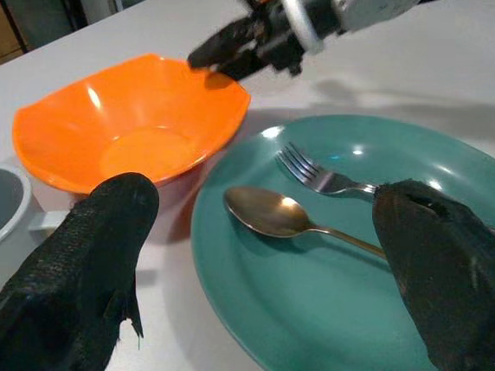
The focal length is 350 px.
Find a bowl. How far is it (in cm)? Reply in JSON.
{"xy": [150, 116], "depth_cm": 35.5}
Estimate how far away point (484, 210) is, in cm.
24.5
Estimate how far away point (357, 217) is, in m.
0.254
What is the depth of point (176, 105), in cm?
34.7
